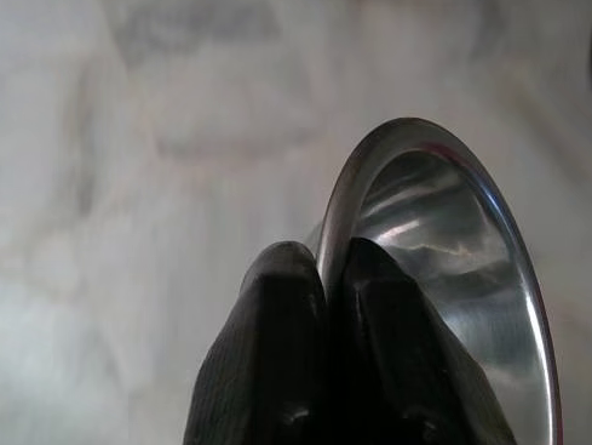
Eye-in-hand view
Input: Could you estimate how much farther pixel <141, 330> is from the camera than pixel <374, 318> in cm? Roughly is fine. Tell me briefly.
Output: Relative to pixel <374, 318>, pixel <141, 330> is further back by 60cm.
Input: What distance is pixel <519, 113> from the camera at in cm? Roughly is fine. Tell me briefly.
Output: Measured from the camera, pixel <519, 113> is 80cm away.
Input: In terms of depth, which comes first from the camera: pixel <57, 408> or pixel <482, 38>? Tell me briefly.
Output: Of pixel <57, 408> and pixel <482, 38>, the one in front from the camera's view is pixel <57, 408>.
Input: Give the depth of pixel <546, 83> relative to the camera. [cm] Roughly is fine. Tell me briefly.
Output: Measured from the camera, pixel <546, 83> is 81cm away.
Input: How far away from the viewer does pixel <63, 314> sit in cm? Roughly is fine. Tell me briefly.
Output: The z-distance from the camera to pixel <63, 314> is 66cm.
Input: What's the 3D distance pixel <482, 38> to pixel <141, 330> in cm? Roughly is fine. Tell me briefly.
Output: The estimated distance from pixel <141, 330> to pixel <482, 38> is 71cm.
